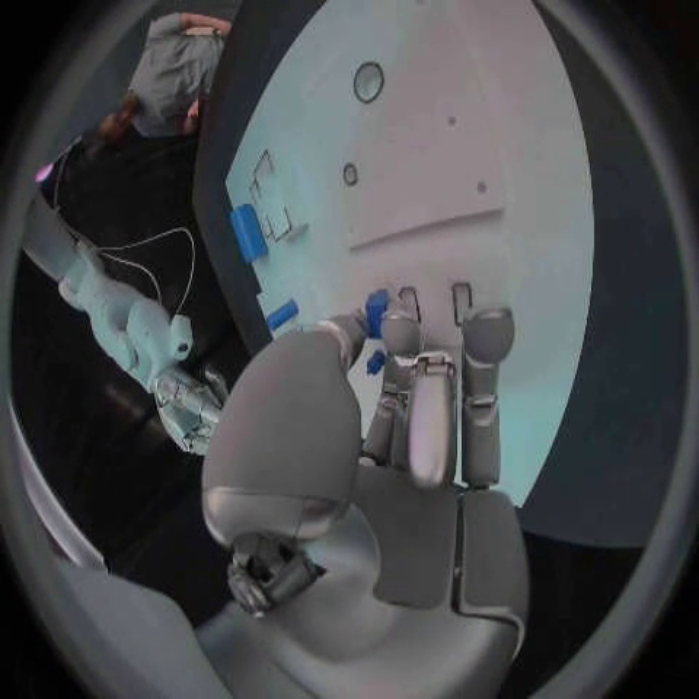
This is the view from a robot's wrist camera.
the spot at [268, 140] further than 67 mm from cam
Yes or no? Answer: yes
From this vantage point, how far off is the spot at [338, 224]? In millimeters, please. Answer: 146 mm
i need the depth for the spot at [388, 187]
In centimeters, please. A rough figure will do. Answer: 10 cm
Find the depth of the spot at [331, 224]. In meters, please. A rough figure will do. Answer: 0.15 m
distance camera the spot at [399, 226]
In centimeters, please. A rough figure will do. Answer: 11 cm
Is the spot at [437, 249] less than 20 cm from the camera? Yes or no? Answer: yes
